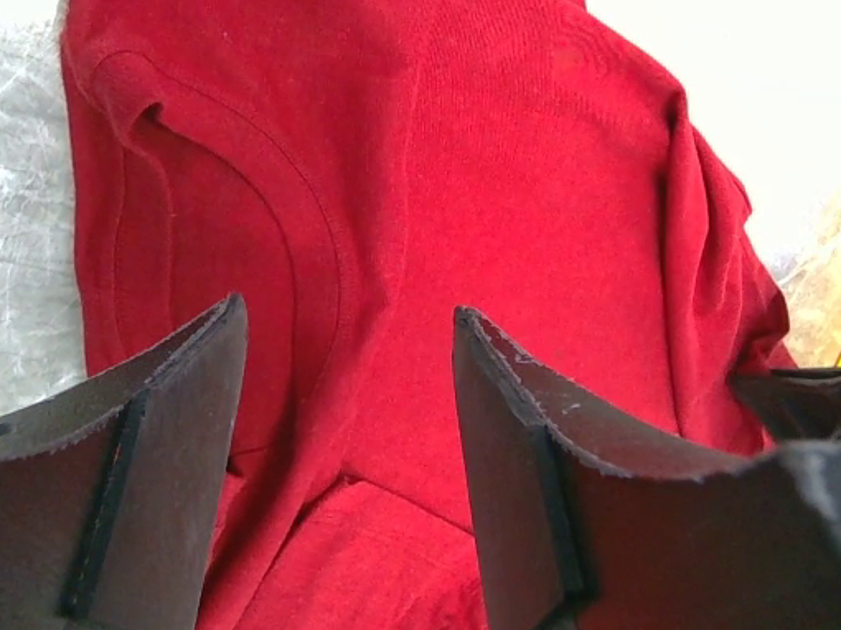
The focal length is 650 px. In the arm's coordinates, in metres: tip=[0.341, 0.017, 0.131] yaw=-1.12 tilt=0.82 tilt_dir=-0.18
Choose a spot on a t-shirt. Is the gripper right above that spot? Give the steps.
T-shirt: at (355, 112)
Spot straight below the gripper: (197, 221)
Offset right in the picture ≈ 0.059 m
Offset up in the picture ≈ 0.041 m
Picture right, in the arm's axes = (cos(yaw), sin(yaw)) = (cos(-1.12), sin(-1.12)) = (0.436, -0.900)
Picture up, in the arm's axes = (-sin(yaw), cos(yaw)) = (0.900, 0.436)
Move = offset right * picture right + offset up * picture up = 0.059 * (0.436, -0.900) + 0.041 * (0.900, 0.436) = (0.063, -0.035) m
Target = tip + move = (0.341, 0.017) + (0.063, -0.035) = (0.404, -0.018) m
Length of the move = sqrt(0.063^2 + (-0.035)^2) = 0.072 m
Lined up (within 0.02 m)? 0.072 >= 0.02, so no
